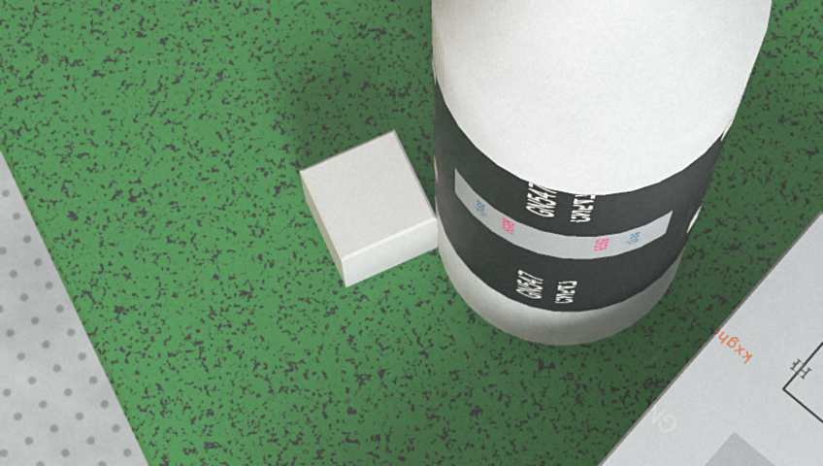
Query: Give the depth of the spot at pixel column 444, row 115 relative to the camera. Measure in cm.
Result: 52.9 centimeters
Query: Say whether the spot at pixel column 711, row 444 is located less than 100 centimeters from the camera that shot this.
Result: yes
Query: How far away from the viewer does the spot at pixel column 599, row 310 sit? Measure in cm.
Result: 61.8 centimeters
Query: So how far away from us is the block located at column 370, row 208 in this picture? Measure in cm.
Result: 63.6 centimeters
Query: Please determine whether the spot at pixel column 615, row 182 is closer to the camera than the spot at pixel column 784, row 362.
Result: yes
